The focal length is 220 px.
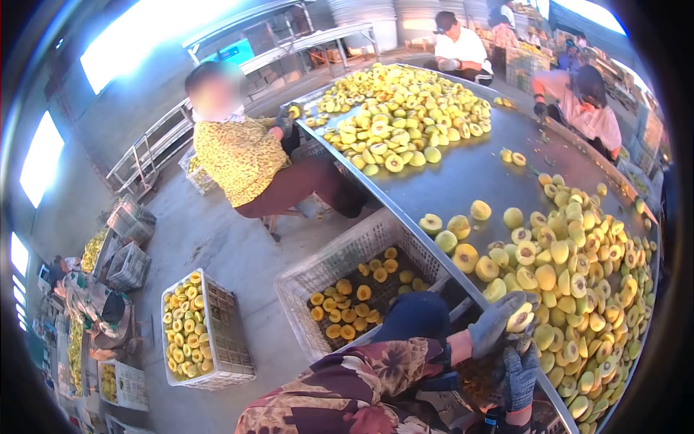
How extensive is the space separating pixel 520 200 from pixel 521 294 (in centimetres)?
44.5

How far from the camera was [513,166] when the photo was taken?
63.2 cm

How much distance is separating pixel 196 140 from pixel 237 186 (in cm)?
27.2

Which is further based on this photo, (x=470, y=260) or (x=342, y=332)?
(x=342, y=332)

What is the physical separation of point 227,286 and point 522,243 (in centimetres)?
133.7

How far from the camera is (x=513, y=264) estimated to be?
42.7 cm

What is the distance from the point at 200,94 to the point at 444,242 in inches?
37.59

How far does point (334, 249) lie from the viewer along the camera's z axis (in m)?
0.806

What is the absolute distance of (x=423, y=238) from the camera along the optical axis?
0.515 metres

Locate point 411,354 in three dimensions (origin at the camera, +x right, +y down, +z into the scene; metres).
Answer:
(0.120, 0.226, 0.307)

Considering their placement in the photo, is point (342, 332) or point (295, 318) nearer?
point (295, 318)

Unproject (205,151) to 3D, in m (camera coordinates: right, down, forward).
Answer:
(-0.513, -0.259, 0.711)

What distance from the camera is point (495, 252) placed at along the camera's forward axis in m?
0.448

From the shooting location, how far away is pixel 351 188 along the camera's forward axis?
0.927 m

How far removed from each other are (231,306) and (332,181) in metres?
0.778

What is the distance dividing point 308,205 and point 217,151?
67.3 centimetres

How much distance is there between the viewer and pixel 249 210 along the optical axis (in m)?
0.970

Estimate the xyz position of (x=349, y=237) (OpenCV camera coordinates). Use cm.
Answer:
(3.6, 6.7, 81.3)

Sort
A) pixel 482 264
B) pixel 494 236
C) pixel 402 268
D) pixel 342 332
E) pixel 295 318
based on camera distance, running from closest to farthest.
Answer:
pixel 482 264 < pixel 494 236 < pixel 295 318 < pixel 342 332 < pixel 402 268

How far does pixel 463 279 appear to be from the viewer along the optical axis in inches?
16.26

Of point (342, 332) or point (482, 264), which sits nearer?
point (482, 264)

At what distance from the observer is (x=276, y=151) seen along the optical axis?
2.720 ft

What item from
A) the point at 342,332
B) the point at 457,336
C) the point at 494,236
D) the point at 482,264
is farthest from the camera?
the point at 342,332
